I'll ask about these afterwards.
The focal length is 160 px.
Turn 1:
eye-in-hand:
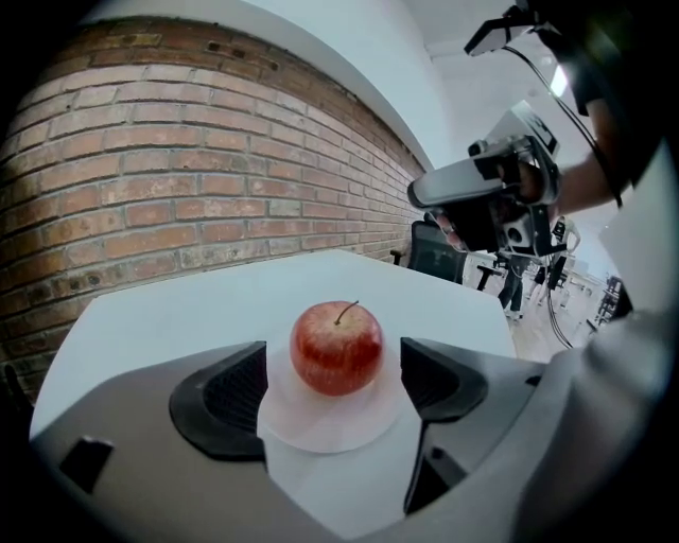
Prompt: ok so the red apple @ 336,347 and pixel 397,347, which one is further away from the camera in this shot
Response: Pixel 397,347.

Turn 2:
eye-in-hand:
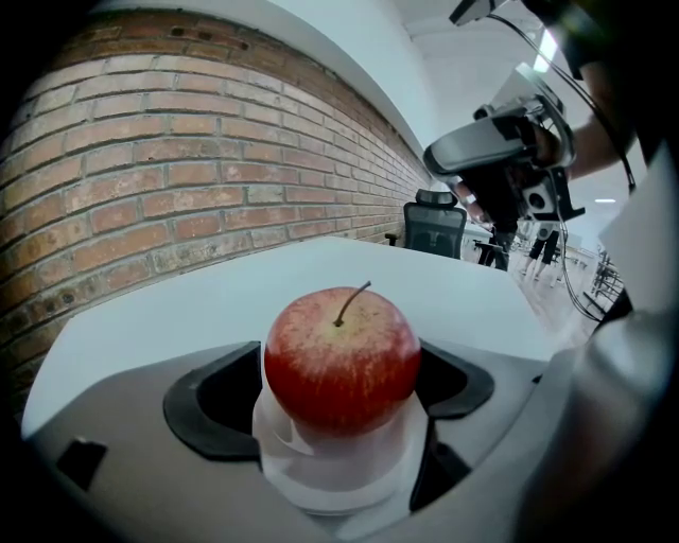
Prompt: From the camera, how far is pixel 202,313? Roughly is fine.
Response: 17 cm.

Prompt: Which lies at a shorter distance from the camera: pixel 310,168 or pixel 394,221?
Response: Pixel 310,168.

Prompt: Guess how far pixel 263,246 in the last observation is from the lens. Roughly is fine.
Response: 42 cm.

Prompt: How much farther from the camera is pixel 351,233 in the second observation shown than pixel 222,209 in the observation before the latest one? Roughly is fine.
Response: 43 cm.

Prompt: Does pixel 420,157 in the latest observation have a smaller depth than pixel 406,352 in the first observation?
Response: No.

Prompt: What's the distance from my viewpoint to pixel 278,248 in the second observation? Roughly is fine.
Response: 45 cm.

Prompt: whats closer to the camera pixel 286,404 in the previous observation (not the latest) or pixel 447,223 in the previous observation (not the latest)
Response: Pixel 286,404 in the previous observation (not the latest).

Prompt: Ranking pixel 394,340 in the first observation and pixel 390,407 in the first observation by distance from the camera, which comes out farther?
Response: Pixel 394,340 in the first observation.

